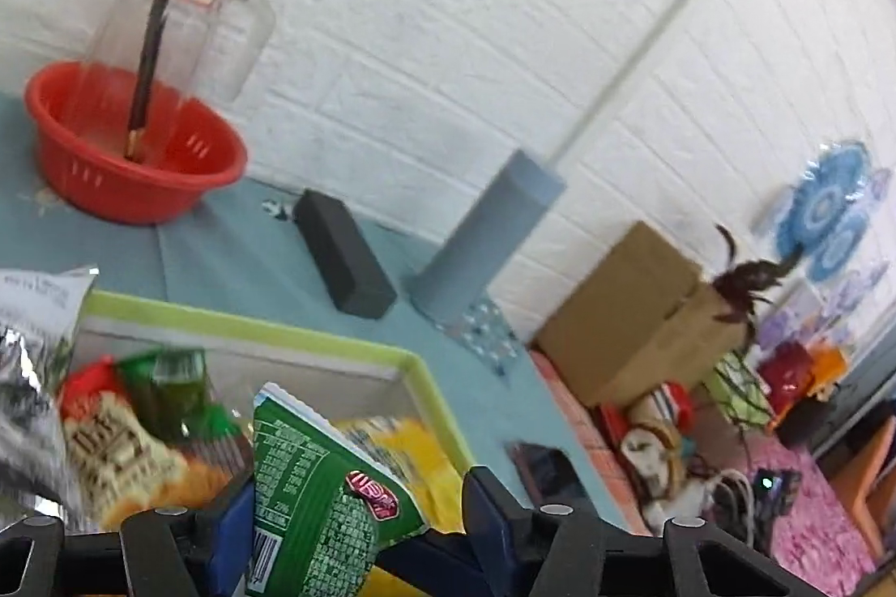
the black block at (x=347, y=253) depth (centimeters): 52
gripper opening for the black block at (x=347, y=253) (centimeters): 5
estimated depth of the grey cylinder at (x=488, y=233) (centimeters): 55
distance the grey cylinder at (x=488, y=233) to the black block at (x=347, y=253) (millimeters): 134
